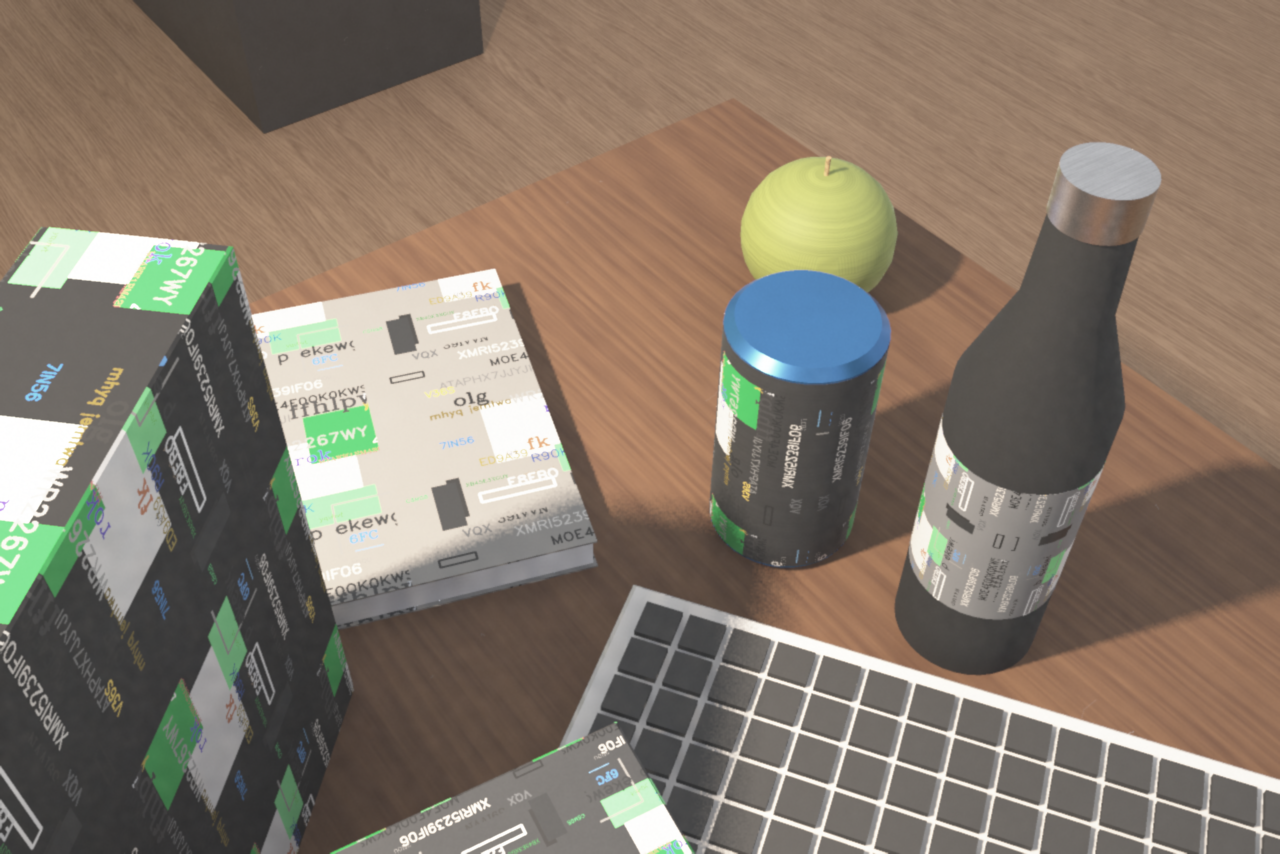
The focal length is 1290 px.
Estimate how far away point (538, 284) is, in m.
0.710
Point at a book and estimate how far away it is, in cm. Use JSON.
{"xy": [422, 447], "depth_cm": 60.0}
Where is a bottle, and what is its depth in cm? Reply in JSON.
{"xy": [1027, 426], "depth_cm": 43.8}
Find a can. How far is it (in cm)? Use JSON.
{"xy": [795, 414], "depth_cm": 50.3}
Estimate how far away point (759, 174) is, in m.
0.783
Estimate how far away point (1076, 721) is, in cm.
50.9
